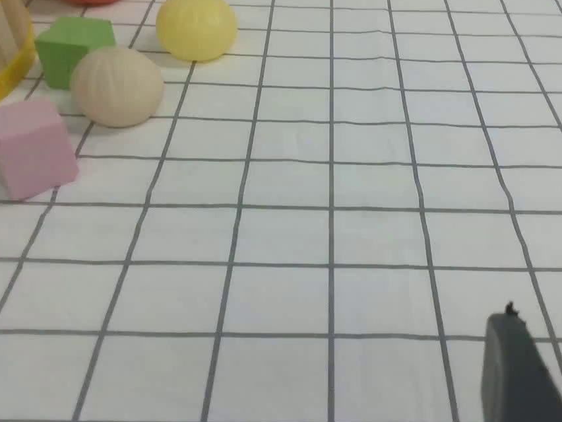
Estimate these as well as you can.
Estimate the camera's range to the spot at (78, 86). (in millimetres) About 355 mm from the camera.
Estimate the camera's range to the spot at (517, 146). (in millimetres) About 348 mm from the camera.
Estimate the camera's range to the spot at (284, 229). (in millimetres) About 304 mm from the camera.
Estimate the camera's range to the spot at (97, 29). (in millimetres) About 392 mm from the camera.
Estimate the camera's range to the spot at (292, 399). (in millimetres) About 237 mm from the camera.
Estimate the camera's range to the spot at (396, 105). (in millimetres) About 383 mm from the camera.
